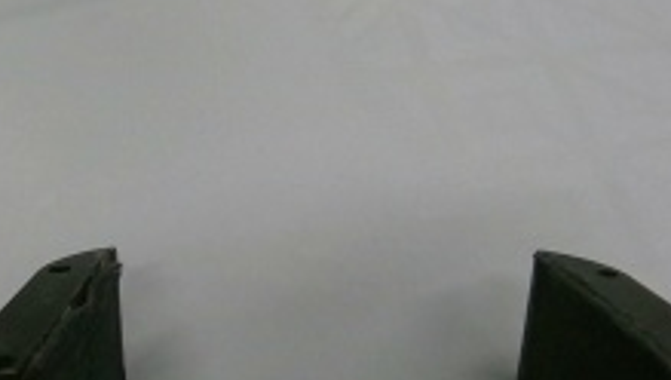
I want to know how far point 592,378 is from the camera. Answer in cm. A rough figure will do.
8 centimeters.
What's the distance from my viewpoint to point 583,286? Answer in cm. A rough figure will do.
8 centimeters.
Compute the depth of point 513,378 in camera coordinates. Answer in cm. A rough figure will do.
11 centimeters.
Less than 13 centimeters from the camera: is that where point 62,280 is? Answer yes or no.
Yes.
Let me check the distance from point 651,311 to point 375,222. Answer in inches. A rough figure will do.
2 inches.
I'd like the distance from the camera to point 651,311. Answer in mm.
79 millimeters.
